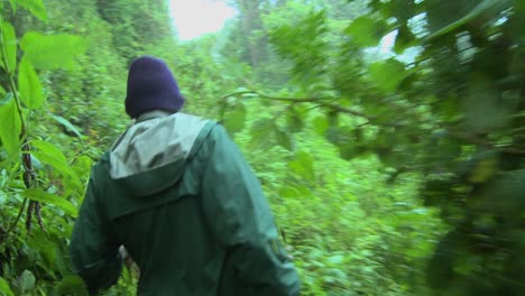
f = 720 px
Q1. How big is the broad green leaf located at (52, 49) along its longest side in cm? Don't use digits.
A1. Nineteen centimetres.

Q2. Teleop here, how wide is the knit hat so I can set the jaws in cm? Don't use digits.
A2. Twenty-one centimetres.

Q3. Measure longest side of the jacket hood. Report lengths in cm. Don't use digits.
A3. Thirty-five centimetres.

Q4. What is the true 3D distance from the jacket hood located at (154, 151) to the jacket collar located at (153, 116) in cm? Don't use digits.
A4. Twenty-four centimetres.

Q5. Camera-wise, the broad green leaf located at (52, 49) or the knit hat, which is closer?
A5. The broad green leaf.

